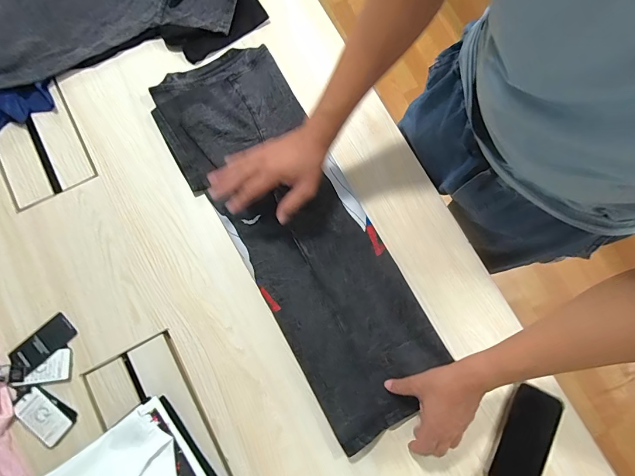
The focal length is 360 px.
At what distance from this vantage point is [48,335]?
0.577 metres

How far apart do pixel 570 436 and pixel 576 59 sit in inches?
22.56

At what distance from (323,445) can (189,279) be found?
346mm

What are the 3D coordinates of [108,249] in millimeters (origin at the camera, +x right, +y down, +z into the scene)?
(-359, 21, 611)

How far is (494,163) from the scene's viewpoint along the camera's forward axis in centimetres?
46.6

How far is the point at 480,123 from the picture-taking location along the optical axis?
45.4cm

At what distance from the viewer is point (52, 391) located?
1.842 ft

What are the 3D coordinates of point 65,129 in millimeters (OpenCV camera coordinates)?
(-466, -201, 658)

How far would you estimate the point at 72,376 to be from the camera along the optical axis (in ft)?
1.862

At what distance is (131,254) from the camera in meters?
0.607

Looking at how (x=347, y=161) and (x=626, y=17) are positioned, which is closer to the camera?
(x=626, y=17)

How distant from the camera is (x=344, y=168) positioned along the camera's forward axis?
2.135 feet

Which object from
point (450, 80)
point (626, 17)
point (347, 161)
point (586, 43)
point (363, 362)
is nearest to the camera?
point (626, 17)

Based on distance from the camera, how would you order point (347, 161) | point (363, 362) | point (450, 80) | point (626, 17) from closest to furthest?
point (626, 17)
point (450, 80)
point (363, 362)
point (347, 161)

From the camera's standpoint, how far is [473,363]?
45.6 centimetres

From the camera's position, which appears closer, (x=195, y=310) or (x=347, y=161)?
(x=195, y=310)

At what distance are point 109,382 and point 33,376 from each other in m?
0.117

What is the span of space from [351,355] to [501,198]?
0.331 meters

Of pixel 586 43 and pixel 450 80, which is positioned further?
pixel 450 80

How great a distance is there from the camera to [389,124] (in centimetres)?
65.6

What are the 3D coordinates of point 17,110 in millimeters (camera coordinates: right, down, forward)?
(-546, -232, 647)

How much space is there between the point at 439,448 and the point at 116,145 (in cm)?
73.2

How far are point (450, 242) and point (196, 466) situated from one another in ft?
1.735
